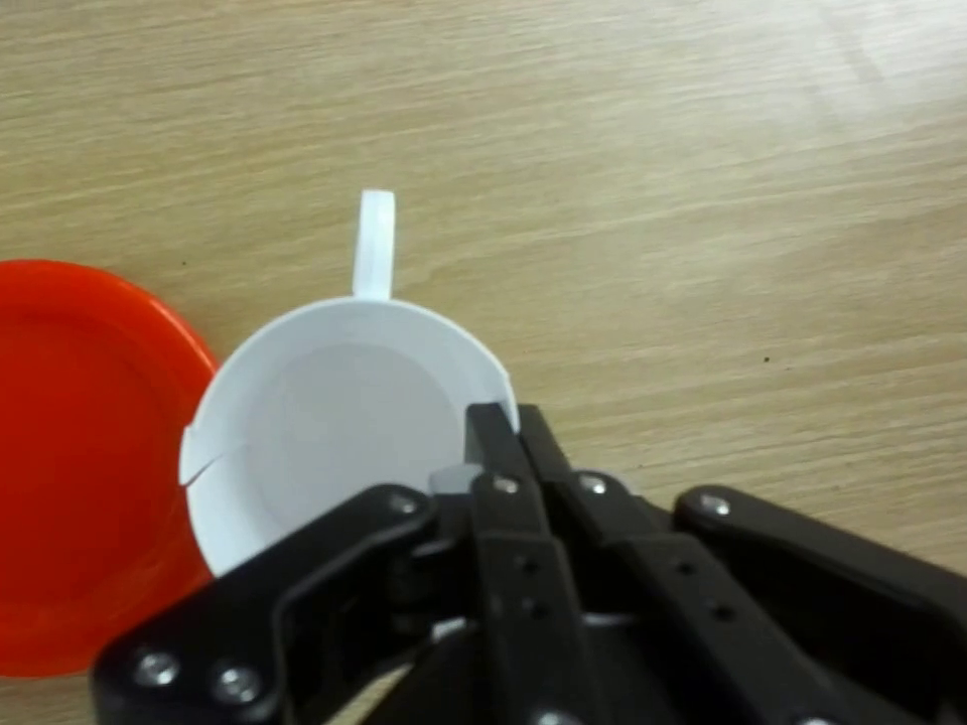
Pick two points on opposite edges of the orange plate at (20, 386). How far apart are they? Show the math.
Physical size ~ 13.6 cm
Edges: (10, 674), (18, 261)
Apparent size = sqrt((18 - 10)**2 + (674 - 261)**2) = 413 px
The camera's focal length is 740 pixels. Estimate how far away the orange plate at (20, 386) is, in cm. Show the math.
Depth = focal length * physical size / apparent size = 740 * 13.6 / 413 = 24.4 cm
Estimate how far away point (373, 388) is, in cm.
18.3
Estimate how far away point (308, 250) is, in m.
0.263
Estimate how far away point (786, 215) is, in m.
0.276
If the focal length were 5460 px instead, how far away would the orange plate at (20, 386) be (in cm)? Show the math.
Depth = focal length * physical size / apparent size = 5460 * 13.6 / 413 = 179.8 cm
